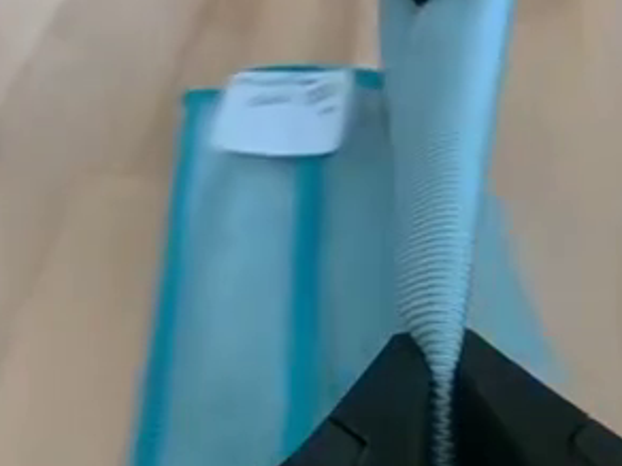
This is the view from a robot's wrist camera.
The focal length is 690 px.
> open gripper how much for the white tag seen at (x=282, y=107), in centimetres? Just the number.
5.1
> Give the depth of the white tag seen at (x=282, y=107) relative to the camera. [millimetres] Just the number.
269
